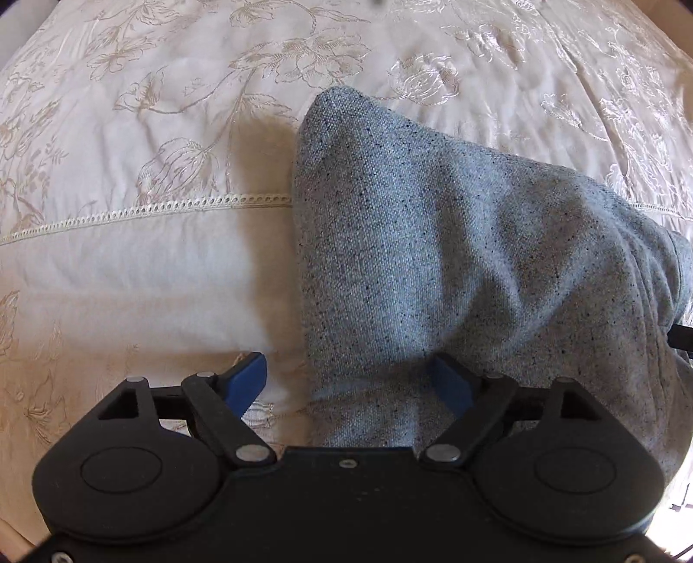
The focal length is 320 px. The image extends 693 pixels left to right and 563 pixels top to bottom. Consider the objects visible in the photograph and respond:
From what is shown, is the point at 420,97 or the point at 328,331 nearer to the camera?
the point at 328,331

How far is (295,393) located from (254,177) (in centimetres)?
11.2

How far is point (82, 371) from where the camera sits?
0.402ft

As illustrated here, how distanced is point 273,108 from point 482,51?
189 mm

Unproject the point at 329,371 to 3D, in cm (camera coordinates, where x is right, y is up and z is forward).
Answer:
(-0.9, -3.5, 12.9)

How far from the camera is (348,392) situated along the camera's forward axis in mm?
130

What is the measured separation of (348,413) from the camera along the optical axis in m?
0.13

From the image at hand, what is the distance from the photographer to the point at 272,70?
0.593 ft

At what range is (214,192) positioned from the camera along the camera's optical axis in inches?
6.20

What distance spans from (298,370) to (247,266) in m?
0.05

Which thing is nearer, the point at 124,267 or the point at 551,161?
the point at 124,267

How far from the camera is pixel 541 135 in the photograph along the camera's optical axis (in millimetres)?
196

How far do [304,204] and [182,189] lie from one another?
77 millimetres

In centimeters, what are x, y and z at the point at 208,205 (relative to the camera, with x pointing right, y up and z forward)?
(-7.4, 4.2, 15.5)

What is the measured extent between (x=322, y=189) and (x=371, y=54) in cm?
14.4

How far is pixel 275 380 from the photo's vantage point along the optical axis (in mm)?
138

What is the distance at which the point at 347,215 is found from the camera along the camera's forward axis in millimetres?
128

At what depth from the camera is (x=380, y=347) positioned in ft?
0.42

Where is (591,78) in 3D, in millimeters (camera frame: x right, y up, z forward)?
(270, 234, 229)

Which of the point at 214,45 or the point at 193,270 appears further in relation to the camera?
the point at 214,45

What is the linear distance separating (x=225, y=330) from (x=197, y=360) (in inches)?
0.79
